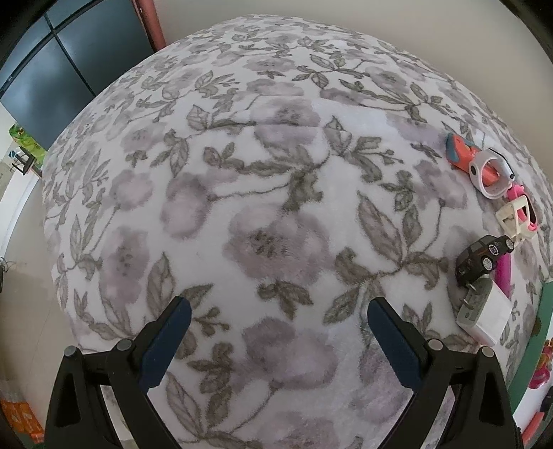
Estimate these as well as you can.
The surface at x=415, y=347 appears at a camera distance of 6.0 cm.
The surface at x=198, y=68 is at a depth of 27.0 cm.
The estimated distance from the surface at x=278, y=425 to the surface at x=198, y=68 is 44.1 cm.
Along the optical axis, the surface at x=323, y=148 is offset behind the surface at x=361, y=360 by 6.3 cm.
Depth-wise, the surface at x=412, y=118 exceeds the surface at x=278, y=425 by 9.4 cm.
The direct distance between the surface at x=316, y=378 and the surface at x=323, y=148 works out to 17.7 cm.
Judging by eye, the surface at x=316, y=378 is 11.3 cm from the camera.
